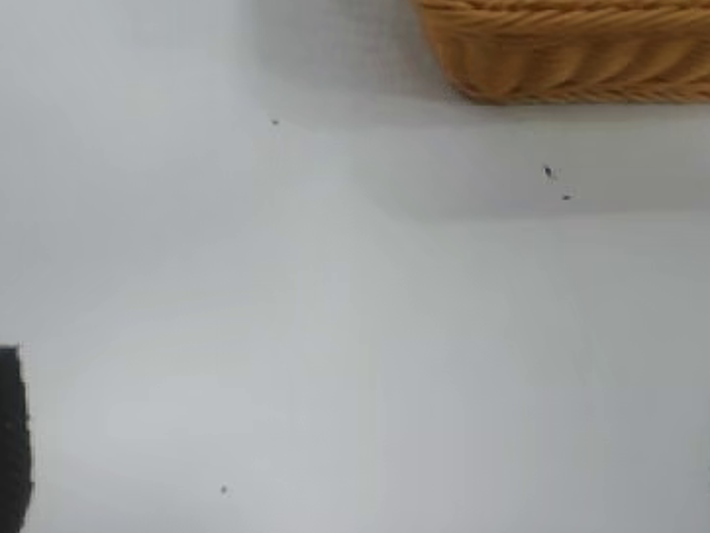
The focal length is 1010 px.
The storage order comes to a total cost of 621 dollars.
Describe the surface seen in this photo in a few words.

A plain white surface with dark specks.

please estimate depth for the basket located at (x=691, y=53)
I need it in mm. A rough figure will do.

350 mm, roughly.

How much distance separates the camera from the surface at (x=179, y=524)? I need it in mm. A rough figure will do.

Looks like 300 mm.

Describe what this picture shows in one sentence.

The corner of a brown woven basket sits at the top right of a mostly empty white surface with a few dark specks, and part of a black object shows at the left edge.

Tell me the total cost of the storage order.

The total cost of the storage order is 621 dollars.

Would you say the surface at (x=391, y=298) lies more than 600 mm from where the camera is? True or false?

false

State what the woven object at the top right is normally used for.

It is normally used for holding or carrying items such as food.

